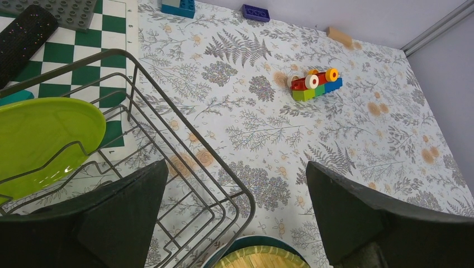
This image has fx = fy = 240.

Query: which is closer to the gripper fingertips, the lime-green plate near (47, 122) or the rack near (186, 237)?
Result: the lime-green plate
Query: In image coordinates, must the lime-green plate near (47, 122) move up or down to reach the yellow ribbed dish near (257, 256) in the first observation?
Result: down
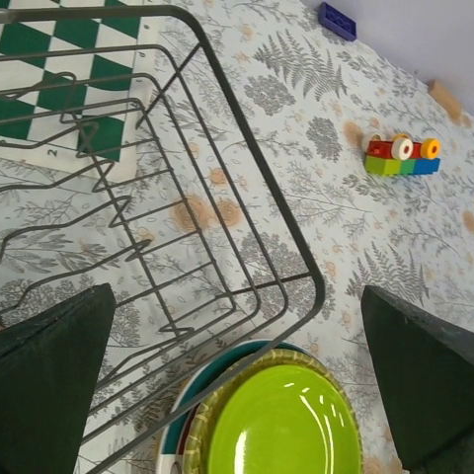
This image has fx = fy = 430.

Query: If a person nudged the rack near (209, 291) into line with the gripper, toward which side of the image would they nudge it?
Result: right
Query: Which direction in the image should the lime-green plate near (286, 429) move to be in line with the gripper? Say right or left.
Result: left
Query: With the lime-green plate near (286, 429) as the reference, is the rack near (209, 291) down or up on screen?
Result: up
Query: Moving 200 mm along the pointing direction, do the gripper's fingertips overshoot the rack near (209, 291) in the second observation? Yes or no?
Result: yes
